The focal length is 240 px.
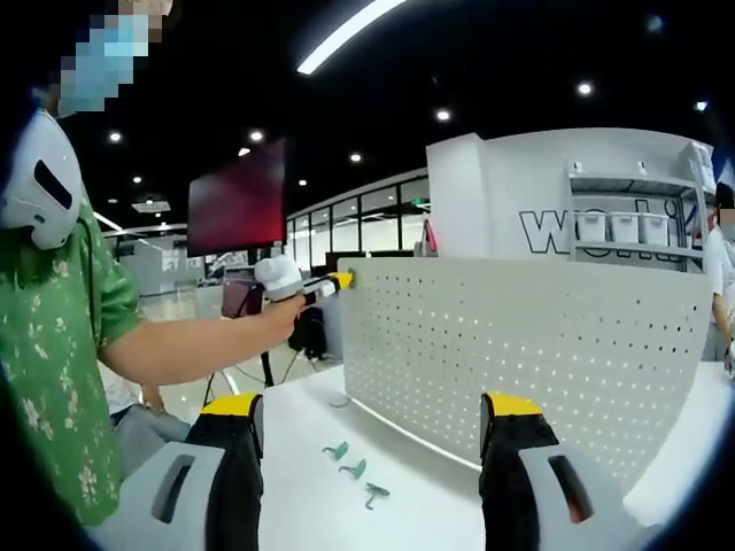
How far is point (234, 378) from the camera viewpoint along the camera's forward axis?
2205mm

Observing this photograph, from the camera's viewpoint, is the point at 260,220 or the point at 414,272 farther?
the point at 260,220

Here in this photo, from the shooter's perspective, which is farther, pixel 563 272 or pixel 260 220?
pixel 260 220

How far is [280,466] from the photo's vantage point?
33.8 centimetres

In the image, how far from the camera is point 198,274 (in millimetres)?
4931

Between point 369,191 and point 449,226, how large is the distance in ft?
8.27

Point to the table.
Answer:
(298, 505)

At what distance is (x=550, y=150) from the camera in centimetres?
180.4

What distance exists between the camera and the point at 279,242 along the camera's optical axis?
66.7cm

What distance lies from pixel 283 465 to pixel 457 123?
3554mm

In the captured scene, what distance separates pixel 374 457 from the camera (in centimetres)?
38.2

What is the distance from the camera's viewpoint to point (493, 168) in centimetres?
237.9

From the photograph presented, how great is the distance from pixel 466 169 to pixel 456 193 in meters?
0.32

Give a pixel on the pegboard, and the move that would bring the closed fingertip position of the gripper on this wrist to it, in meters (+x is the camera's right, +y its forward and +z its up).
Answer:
[517,333], offset (0.182, 0.147, -0.010)

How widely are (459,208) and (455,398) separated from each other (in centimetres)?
255.0

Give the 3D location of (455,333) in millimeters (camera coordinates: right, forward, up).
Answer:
(128, 351, -75)

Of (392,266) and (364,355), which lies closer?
(392,266)

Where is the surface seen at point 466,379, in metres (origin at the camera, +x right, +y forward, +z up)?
(0.149, 0.338, -0.149)

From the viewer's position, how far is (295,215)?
20.282ft
